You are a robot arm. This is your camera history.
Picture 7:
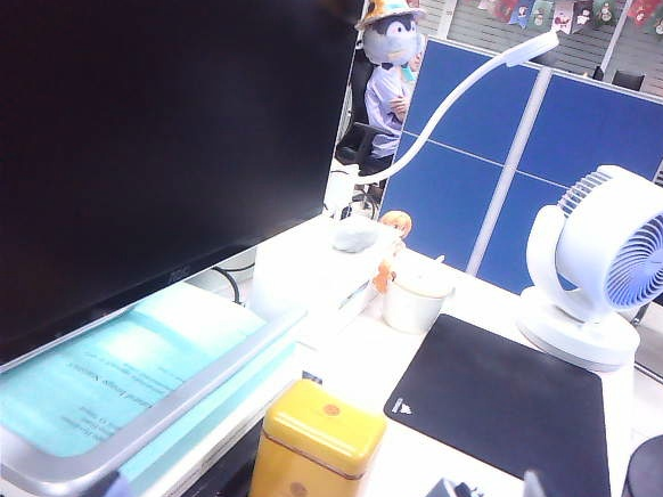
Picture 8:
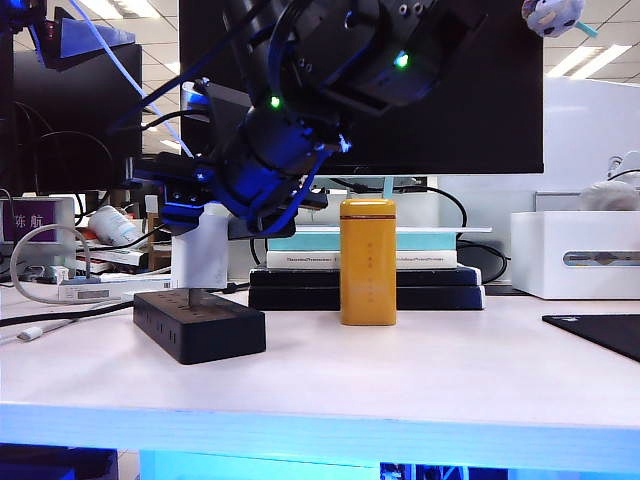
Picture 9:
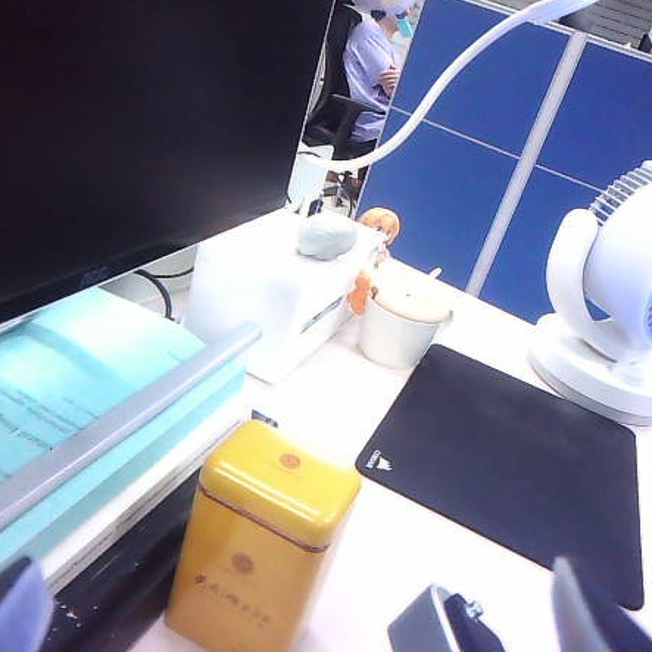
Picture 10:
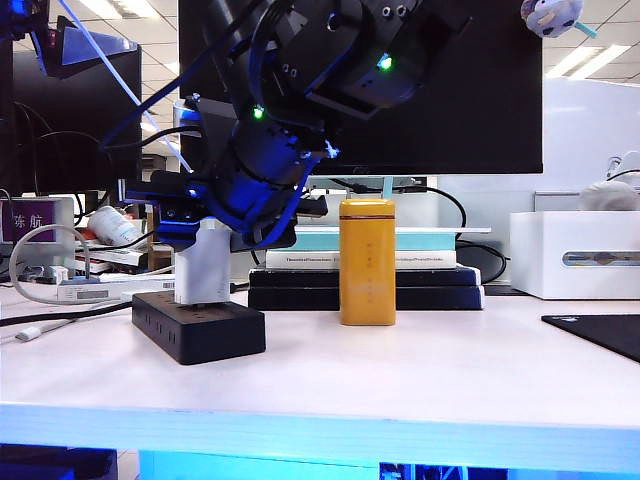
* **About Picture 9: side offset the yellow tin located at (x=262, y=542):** left: 47 millimetres
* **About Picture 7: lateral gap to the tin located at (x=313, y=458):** left: 36 millimetres
